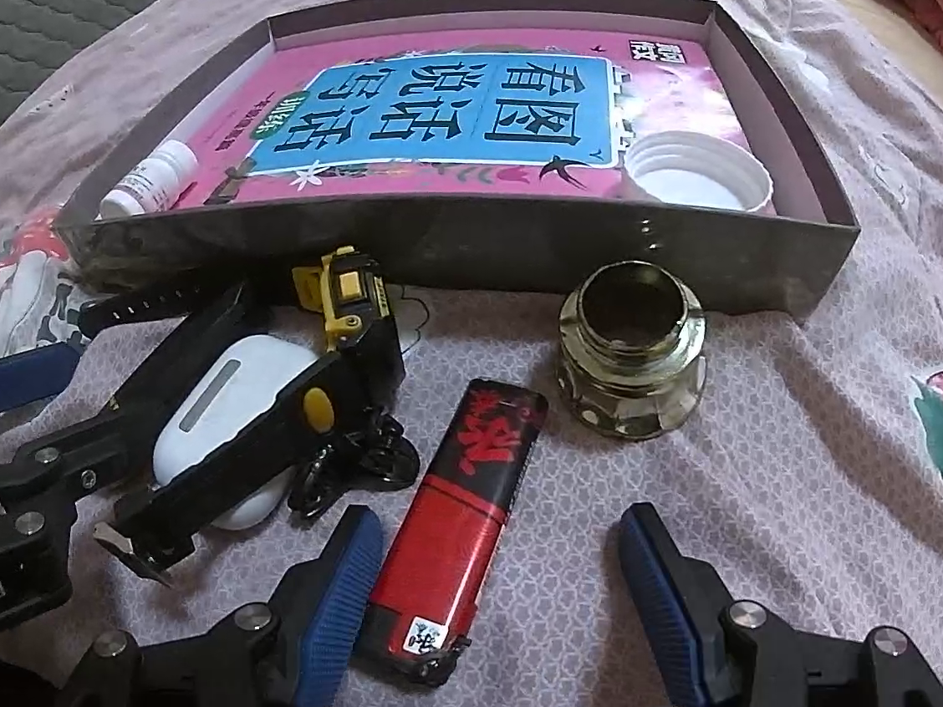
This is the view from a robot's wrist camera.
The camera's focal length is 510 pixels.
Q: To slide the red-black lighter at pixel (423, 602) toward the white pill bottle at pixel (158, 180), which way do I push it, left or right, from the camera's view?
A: Left
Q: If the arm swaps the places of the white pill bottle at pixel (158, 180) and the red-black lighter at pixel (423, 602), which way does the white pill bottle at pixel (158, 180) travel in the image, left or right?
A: Right
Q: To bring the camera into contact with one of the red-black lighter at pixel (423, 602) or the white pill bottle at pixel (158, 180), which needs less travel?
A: The red-black lighter
